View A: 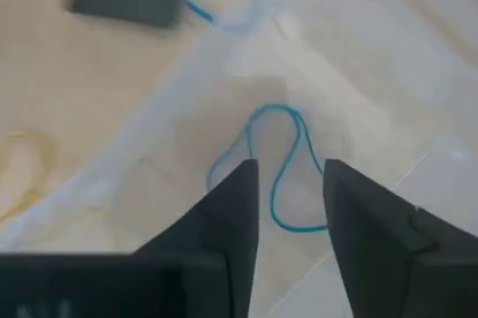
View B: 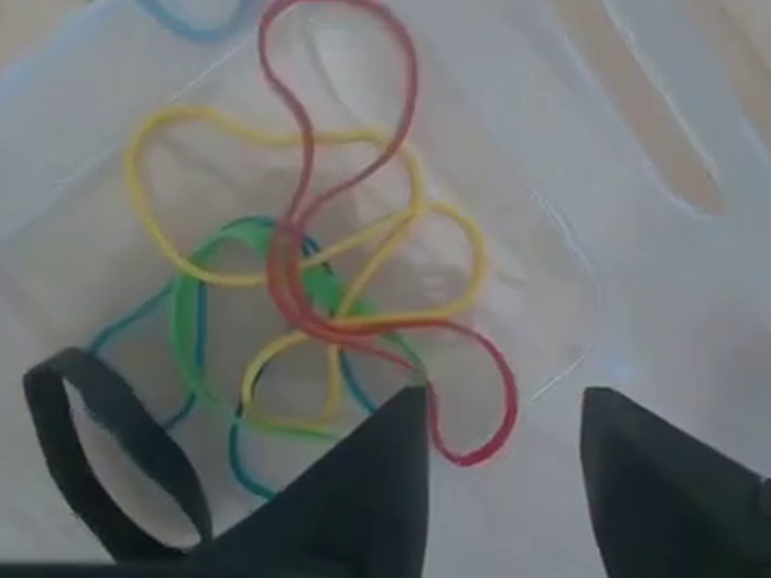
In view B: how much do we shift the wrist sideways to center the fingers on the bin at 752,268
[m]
Right 0.085 m.
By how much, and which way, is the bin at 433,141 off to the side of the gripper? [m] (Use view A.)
Right 0.097 m.
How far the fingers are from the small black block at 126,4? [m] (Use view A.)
0.152 m.
